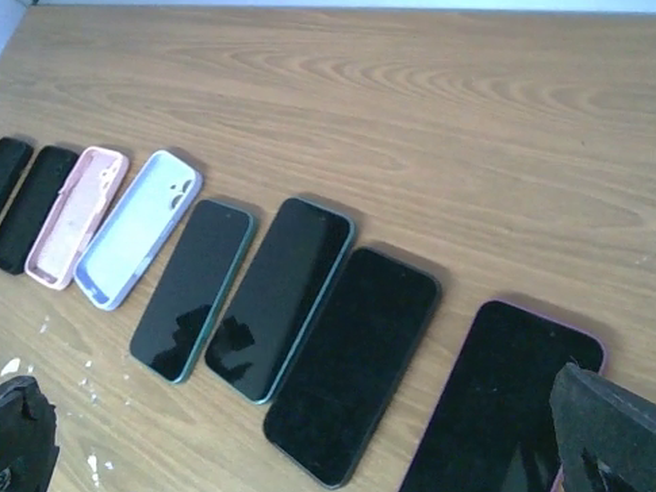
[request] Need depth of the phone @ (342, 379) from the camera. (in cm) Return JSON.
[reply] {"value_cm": 34.0}
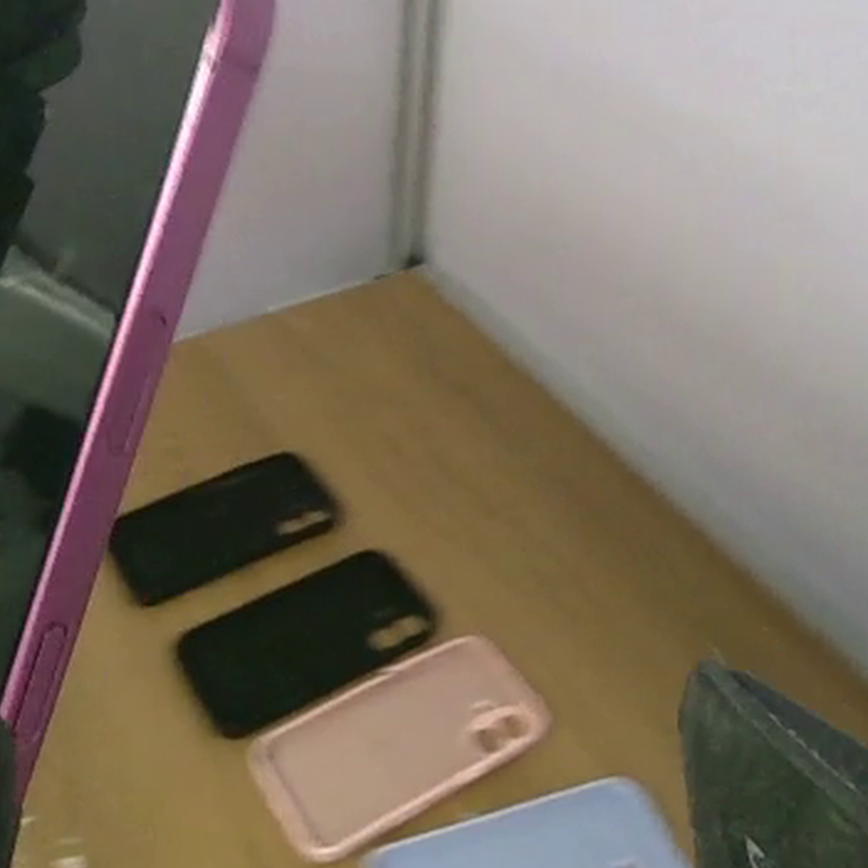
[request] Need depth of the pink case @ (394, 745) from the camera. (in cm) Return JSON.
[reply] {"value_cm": 52.7}
